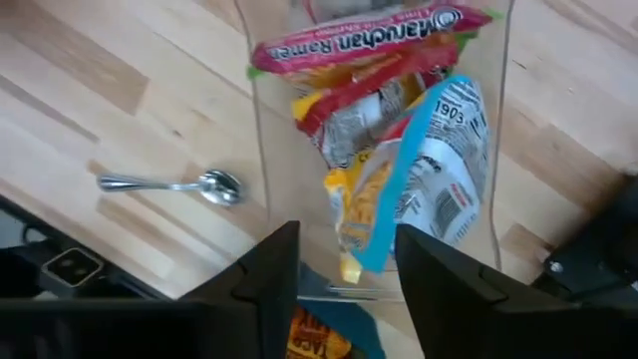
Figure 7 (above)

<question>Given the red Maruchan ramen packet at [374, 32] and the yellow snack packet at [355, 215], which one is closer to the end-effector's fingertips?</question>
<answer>The yellow snack packet</answer>
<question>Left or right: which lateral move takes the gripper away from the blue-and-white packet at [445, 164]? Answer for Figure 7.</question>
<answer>Left</answer>
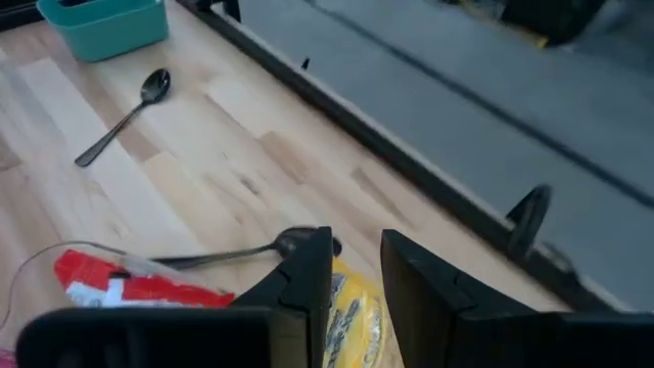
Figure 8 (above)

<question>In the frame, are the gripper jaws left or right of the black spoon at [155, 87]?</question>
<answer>Right</answer>
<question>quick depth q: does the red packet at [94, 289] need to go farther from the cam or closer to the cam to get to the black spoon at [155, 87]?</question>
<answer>Farther</answer>
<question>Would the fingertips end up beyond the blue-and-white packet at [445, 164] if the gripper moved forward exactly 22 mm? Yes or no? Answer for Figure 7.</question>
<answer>No</answer>
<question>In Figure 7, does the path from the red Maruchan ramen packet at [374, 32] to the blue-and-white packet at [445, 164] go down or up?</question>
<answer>Down</answer>
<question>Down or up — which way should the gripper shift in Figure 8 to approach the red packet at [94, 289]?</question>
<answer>Down</answer>
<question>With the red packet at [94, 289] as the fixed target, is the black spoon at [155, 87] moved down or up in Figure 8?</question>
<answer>Down</answer>
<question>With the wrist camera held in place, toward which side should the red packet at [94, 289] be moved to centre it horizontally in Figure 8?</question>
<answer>Right</answer>
